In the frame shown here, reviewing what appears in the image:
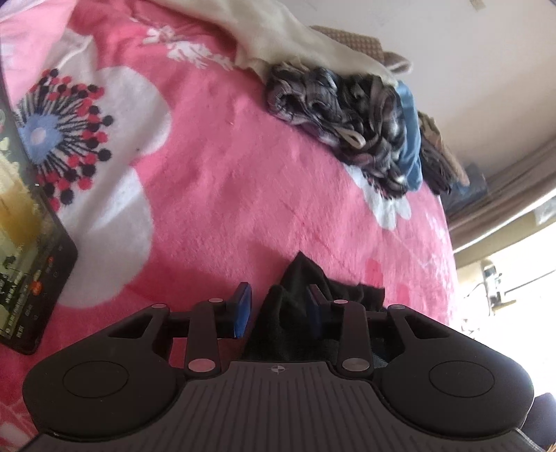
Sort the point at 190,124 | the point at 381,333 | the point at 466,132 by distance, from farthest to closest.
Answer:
the point at 466,132 > the point at 190,124 > the point at 381,333

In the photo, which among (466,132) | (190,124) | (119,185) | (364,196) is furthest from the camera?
(466,132)

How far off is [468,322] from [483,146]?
5.135 feet

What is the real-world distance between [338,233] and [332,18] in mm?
1492

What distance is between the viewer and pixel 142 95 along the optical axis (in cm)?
16.8

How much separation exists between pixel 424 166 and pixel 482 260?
1.396 m

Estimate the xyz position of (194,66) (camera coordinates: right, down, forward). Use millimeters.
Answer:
(-91, -166, 218)

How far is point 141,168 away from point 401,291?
1.172ft

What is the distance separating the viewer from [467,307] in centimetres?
182.9

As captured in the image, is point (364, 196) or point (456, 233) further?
point (456, 233)

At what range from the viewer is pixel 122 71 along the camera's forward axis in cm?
15.8

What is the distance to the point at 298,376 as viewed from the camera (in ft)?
0.187

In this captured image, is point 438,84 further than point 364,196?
Yes

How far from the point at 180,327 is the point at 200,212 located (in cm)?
10.1

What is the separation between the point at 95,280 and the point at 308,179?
8.81 inches

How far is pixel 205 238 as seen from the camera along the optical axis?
169mm

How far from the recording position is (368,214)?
1.189 feet

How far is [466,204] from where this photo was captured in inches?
57.40

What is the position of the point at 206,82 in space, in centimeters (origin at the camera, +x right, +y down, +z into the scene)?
(-7.6, -14.5, 22.3)

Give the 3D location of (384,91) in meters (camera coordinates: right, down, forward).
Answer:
(0.142, -0.194, 0.312)

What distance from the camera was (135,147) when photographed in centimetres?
15.3

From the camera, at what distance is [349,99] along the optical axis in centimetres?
33.2

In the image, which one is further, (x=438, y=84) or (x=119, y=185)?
(x=438, y=84)
